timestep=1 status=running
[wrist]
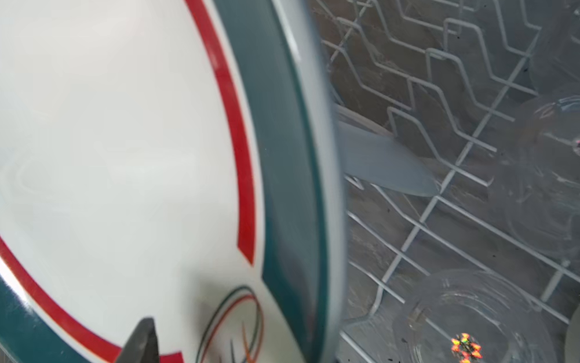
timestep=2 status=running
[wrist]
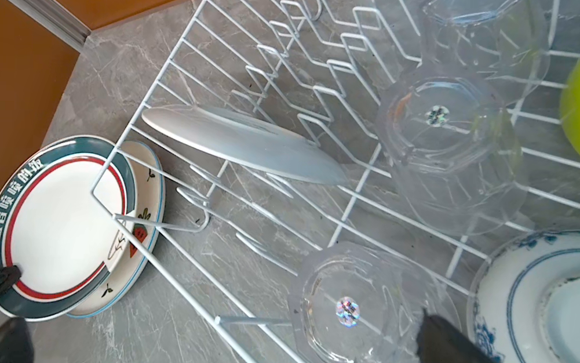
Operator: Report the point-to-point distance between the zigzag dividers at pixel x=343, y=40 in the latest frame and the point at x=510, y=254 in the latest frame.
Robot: 25.4cm
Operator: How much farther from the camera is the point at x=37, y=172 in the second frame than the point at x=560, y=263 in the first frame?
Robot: 13.5cm
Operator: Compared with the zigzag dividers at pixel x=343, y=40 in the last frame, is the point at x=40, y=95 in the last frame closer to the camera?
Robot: Nope
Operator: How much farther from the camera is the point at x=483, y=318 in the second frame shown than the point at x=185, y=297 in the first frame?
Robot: 14.1cm
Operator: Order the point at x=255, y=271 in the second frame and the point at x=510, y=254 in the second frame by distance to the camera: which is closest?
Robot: The point at x=510, y=254 in the second frame
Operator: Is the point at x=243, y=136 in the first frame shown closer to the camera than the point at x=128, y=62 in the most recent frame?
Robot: Yep
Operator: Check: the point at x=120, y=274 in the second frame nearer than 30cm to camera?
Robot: Nope
